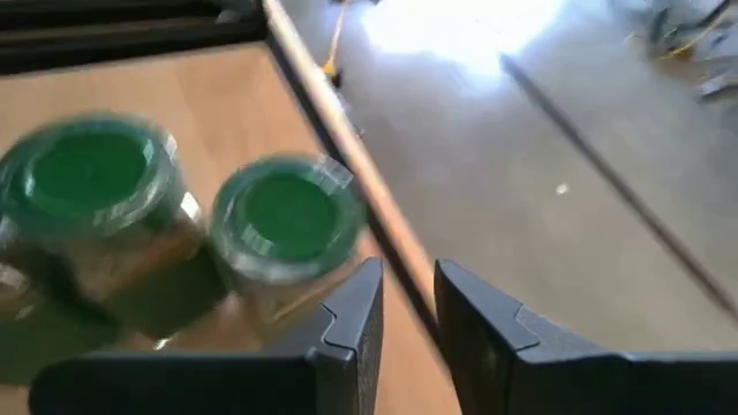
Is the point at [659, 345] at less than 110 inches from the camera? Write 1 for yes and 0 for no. 1
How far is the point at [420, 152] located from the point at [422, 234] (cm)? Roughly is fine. 36 centimetres
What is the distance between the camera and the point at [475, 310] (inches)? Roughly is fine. 3 inches
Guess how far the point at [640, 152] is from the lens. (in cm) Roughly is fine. 175 centimetres
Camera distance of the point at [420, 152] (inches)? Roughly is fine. 58 inches
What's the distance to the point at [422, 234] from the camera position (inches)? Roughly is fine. 50 inches
